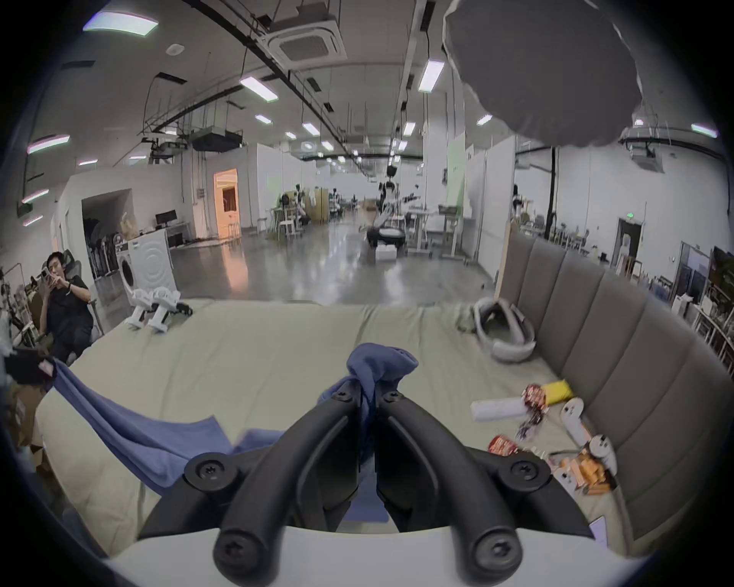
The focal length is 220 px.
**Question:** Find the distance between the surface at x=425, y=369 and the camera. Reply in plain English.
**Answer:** It's roughly 58 cm from the lens.

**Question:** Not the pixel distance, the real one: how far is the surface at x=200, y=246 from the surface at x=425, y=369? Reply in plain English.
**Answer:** About 691 cm, straight-line.

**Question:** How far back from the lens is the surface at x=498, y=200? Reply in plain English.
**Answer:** The depth is 225 cm.

